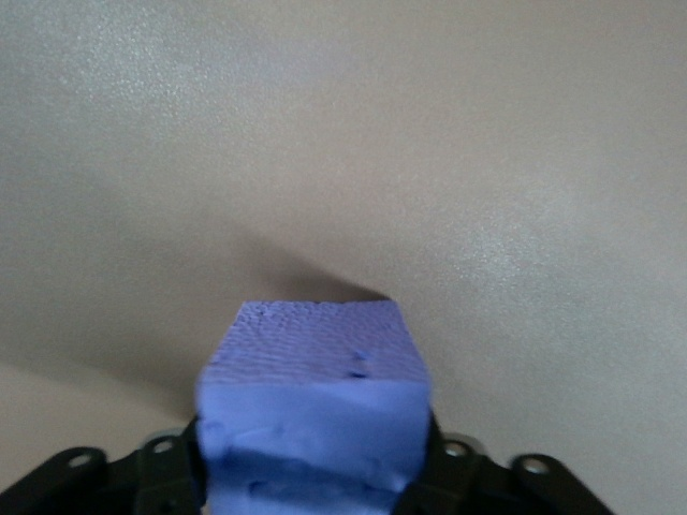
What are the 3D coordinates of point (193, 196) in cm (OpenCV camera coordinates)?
(-5.5, -2.4, 15.0)

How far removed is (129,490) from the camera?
0.337 feet

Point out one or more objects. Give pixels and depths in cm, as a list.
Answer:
- purple block (310, 397): 10.1 cm

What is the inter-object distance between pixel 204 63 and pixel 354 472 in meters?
0.136

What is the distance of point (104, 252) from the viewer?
15.2cm

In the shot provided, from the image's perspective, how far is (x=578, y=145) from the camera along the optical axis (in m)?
0.157

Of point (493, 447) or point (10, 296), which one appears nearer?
point (10, 296)

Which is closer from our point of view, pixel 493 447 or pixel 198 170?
pixel 198 170

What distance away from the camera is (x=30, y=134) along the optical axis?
141 mm

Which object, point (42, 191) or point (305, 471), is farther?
point (42, 191)

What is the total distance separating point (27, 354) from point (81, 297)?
0.032 m

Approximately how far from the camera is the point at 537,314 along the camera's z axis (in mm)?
172

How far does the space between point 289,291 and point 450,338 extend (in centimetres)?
6.9

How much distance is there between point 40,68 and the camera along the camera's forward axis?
0.137 meters

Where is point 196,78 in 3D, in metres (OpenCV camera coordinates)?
(-0.051, -0.063, 0.141)

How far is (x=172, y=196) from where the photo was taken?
0.490 ft

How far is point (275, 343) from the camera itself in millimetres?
123

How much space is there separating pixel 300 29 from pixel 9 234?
12.6 centimetres
